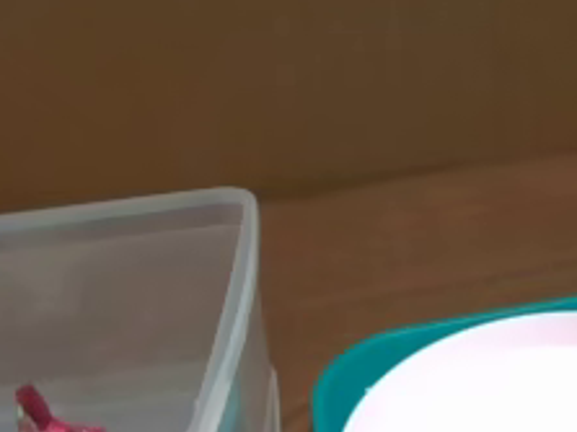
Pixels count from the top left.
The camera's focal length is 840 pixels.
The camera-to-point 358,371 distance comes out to 0.395 meters.
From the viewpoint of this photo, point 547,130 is 0.613 meters away.
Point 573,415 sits 0.346 meters from the camera.
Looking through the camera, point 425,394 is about 0.362 meters away.
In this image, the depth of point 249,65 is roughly 0.594 meters.
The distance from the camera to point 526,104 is 0.605 meters.
